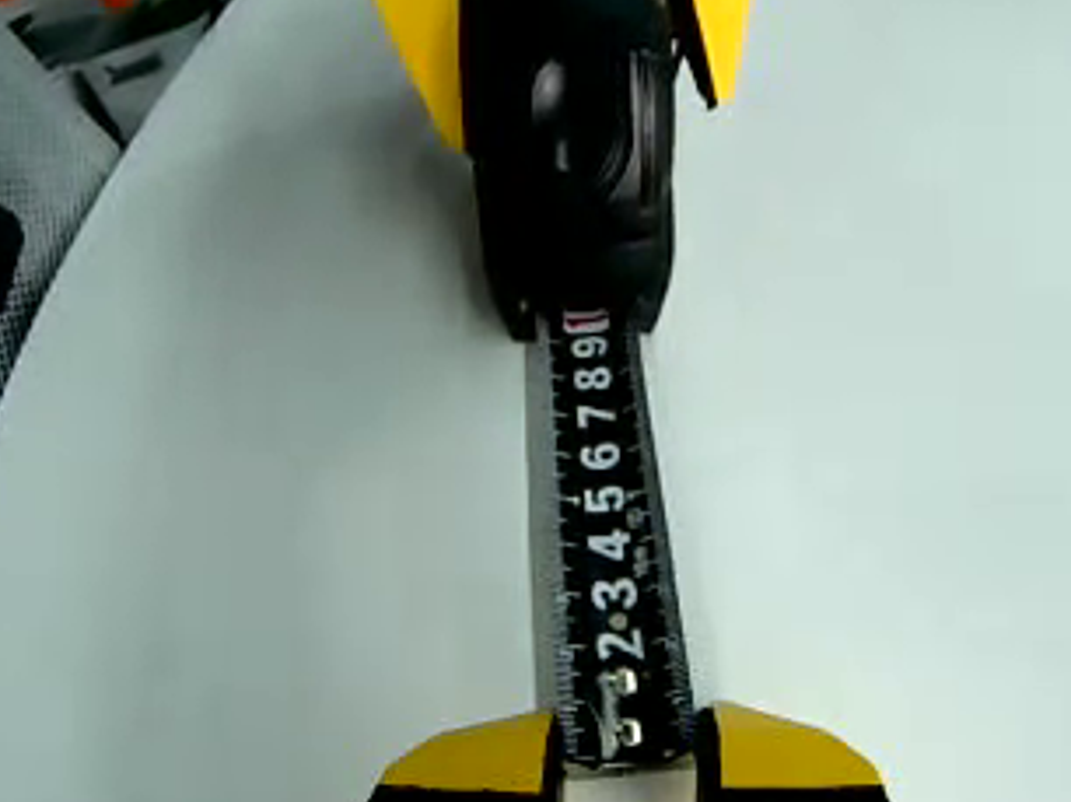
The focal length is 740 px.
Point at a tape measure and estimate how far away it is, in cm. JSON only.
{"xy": [610, 590], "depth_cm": 13.0}
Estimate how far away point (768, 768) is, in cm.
8.3
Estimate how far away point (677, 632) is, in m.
0.125
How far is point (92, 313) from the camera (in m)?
0.200
